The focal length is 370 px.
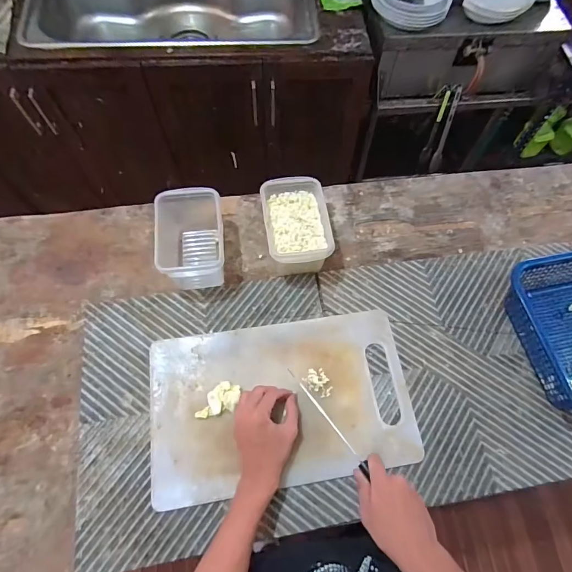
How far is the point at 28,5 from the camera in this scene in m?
1.171

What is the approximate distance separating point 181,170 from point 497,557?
1806mm

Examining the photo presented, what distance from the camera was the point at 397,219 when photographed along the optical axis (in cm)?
73.9

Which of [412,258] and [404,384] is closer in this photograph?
[404,384]

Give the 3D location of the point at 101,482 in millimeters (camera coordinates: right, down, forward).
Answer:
(-263, 282, 534)

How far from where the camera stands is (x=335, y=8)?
3.873 feet

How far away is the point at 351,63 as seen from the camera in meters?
1.122

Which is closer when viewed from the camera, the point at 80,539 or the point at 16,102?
the point at 80,539

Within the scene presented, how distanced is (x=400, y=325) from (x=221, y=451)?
1.158 ft

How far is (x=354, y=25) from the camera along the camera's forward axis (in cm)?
115.8

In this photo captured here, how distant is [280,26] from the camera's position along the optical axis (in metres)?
1.371

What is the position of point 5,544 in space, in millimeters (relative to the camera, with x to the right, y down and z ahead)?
(-377, 349, 505)

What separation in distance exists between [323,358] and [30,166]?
1.419 meters

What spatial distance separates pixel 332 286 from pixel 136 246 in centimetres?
37.2

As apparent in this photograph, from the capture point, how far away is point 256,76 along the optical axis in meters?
1.132

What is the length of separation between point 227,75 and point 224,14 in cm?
43.3

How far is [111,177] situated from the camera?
1.477 metres

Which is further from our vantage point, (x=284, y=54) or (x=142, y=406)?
(x=284, y=54)

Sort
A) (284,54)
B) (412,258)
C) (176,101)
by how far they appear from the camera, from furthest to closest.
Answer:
1. (176,101)
2. (284,54)
3. (412,258)

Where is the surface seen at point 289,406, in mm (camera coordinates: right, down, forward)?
(6, 183, 554)

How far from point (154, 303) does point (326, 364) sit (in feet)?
1.026

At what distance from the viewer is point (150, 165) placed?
4.720ft

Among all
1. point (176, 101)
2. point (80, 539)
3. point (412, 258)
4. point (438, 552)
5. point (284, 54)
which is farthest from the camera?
point (176, 101)
